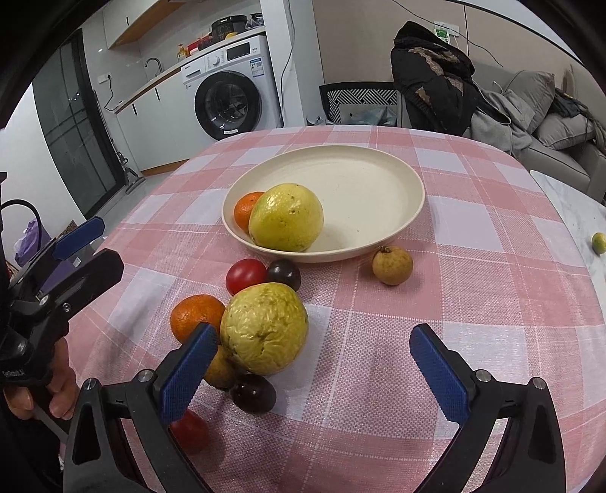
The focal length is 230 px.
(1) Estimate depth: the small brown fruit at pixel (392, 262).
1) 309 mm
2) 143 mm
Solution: 2
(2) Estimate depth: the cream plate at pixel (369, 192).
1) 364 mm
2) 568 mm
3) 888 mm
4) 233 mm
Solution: 4
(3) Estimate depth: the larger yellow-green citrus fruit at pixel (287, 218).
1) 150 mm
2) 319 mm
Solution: 1
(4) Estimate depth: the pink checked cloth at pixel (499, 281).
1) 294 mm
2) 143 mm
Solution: 2
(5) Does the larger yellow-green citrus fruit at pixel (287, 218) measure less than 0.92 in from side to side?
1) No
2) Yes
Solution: 1
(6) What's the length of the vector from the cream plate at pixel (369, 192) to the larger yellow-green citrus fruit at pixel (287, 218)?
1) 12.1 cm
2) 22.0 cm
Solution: 1
